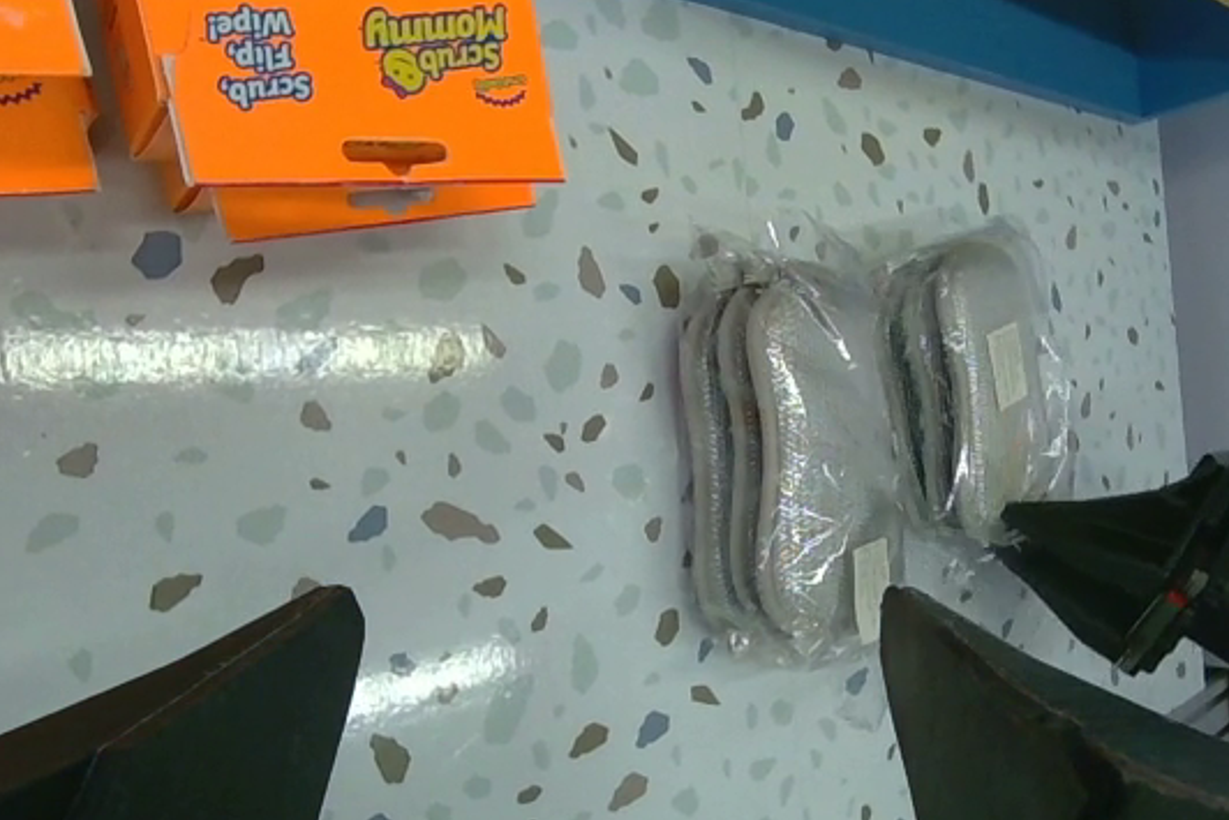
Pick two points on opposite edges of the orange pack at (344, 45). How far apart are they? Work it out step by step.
True size ≈ 10.6 cm
Endpoints: (115, 71), (535, 24)
Size in pixels = sqrt((535 - 115)^2 + (71 - 24)^2) = 423 px
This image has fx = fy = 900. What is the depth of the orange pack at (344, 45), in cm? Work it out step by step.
Depth = focal length * true size / size in pixels = 900 * 10.6 / 423 = 22.6 cm
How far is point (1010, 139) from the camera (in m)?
0.59
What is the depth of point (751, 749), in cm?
41.1
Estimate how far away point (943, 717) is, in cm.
11.6
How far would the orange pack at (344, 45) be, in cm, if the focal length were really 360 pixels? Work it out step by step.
Depth = focal length * true size / size in pixels = 360 * 10.6 / 423 = 9.0 cm
